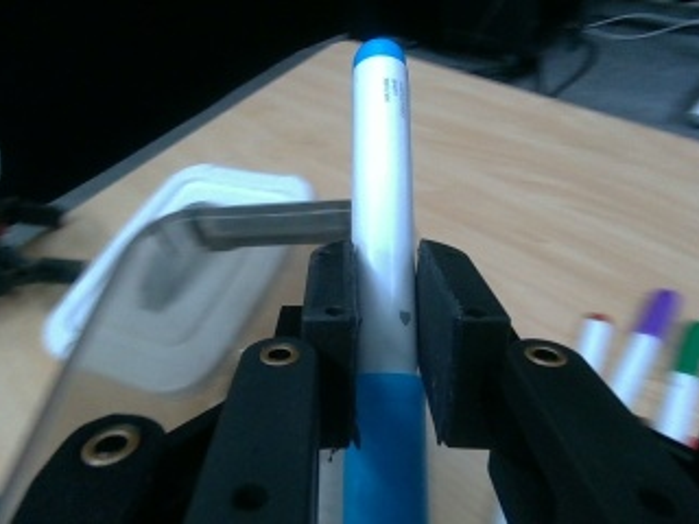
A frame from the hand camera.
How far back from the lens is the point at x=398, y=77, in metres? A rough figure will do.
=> approx. 0.14 metres
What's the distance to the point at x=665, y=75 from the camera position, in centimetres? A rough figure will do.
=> approx. 156 centimetres
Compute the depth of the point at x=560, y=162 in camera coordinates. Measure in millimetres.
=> approx. 452 millimetres
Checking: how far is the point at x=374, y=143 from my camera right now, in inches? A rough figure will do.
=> approx. 5 inches
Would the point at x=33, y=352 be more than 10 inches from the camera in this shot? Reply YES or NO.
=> YES
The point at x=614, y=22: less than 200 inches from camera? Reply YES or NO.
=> YES
